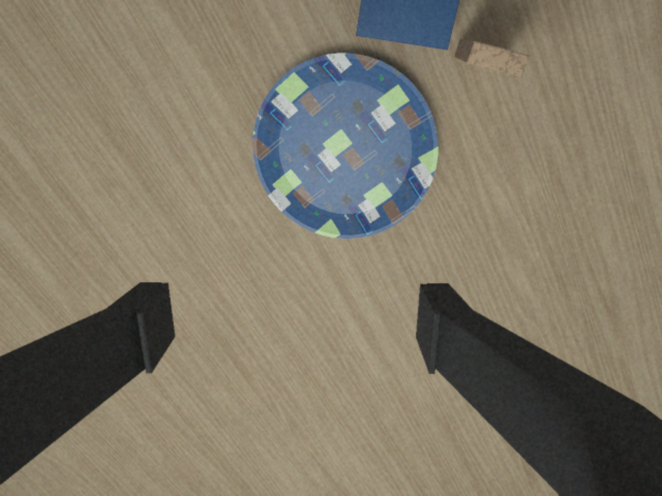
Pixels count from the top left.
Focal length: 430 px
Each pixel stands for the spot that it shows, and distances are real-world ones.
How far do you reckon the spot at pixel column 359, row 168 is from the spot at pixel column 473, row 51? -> 129mm
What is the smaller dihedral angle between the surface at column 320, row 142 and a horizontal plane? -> 0 deg
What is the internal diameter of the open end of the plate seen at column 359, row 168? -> 139mm
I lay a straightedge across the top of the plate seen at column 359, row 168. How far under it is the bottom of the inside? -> 9mm
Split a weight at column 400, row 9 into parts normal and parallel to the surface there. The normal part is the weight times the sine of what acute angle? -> 90 deg
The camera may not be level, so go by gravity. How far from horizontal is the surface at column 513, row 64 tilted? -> 0 deg
